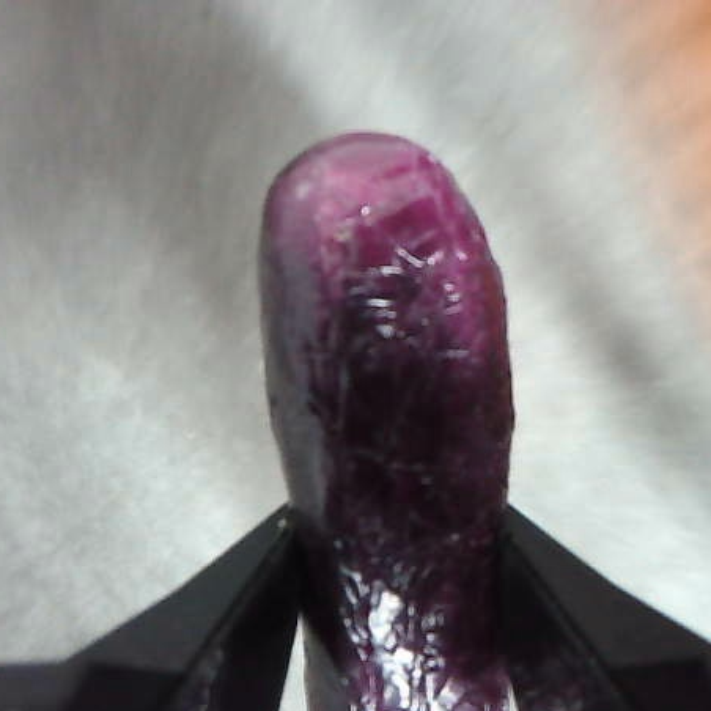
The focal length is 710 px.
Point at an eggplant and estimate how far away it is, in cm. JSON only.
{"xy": [381, 283], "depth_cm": 9.5}
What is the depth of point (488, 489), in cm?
10.7
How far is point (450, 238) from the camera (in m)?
0.097
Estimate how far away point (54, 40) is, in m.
0.260
